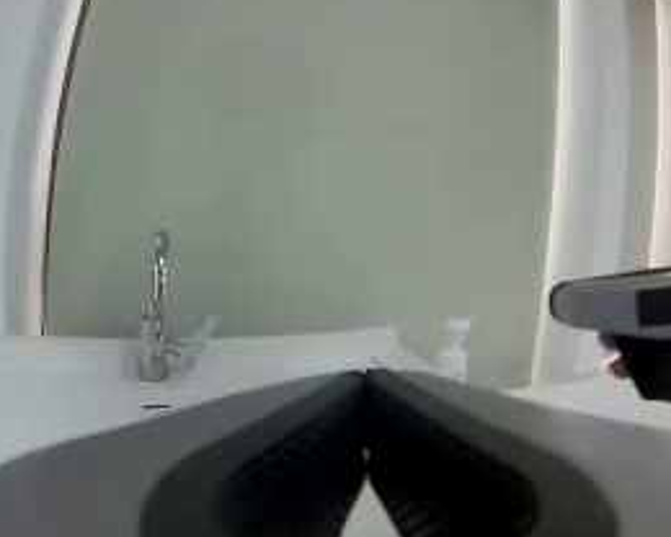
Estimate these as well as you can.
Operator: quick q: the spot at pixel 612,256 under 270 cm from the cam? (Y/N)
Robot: Y.
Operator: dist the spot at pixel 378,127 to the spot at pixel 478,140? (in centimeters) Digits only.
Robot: 36.6
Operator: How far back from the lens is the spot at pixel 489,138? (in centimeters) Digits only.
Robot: 110.1
